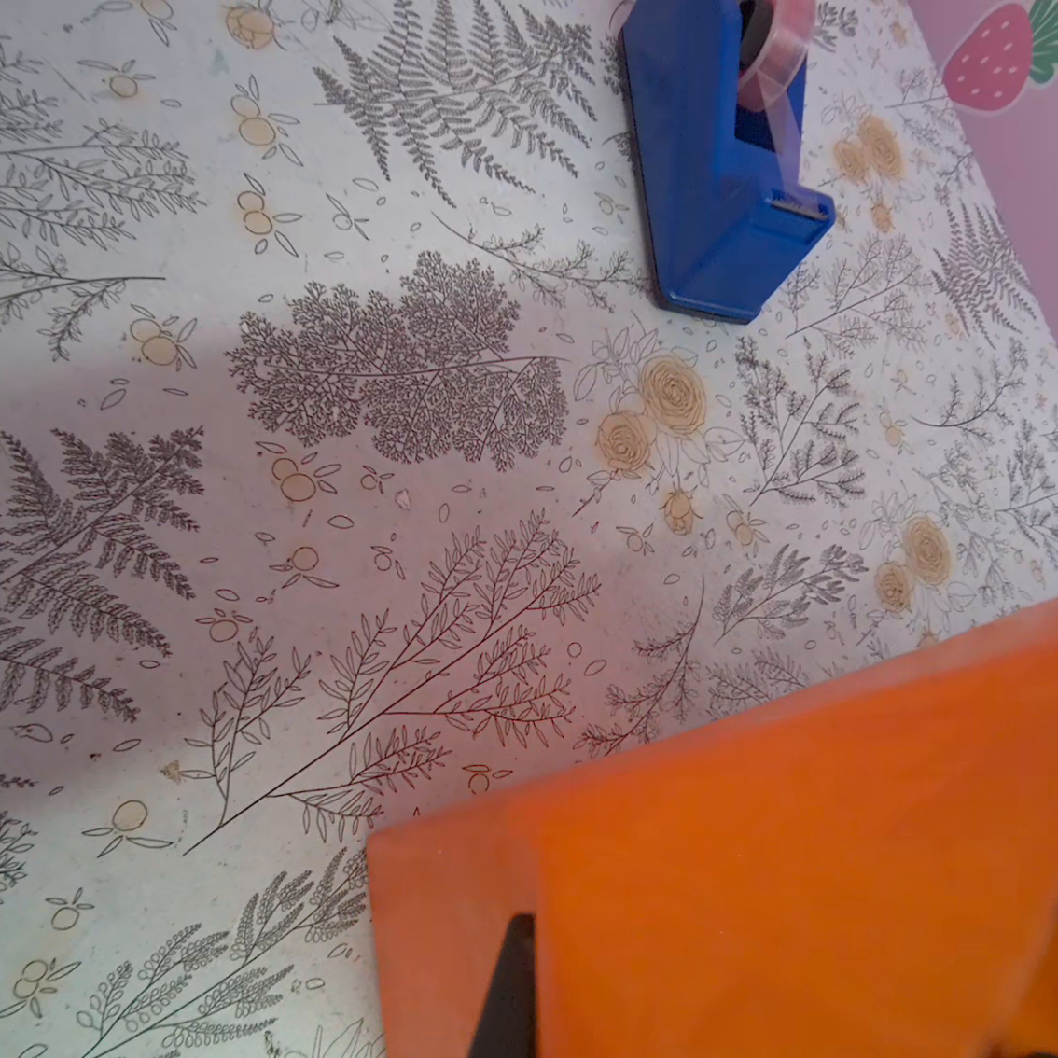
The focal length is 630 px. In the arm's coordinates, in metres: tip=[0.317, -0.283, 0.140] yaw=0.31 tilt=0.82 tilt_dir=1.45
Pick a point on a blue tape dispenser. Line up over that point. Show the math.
Blue tape dispenser: at (716, 56)
Where the gripper would land: (386, 856)
Offset right in the picture ≈ 0.114 m
Offset up in the picture ≈ 0.304 m
Picture right, in the arm's axes = (cos(yaw), sin(yaw)) = (cos(0.31), sin(0.31)) = (0.952, 0.305)
Picture up, in the arm's axes = (-sin(yaw), cos(yaw)) = (-0.305, 0.952)
Move = offset right * picture right + offset up * picture up = 0.114 * (0.952, 0.305) + 0.304 * (-0.305, 0.952) = (0.016, 0.324) m
New position = tip + move = (0.317, -0.283) + (0.016, 0.324) = (0.333, 0.041) m
Distance to move = sqrt(0.016^2 + 0.324^2) = 0.324 m
Already lined up (within 0.02 m)? 0.324 >= 0.02, so no
